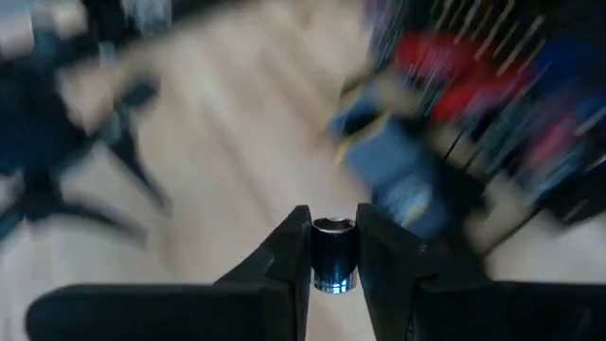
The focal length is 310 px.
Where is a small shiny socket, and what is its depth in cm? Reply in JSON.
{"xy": [335, 232], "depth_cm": 9.2}
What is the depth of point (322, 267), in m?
0.096
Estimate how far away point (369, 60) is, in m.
0.450
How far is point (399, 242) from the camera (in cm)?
7.7
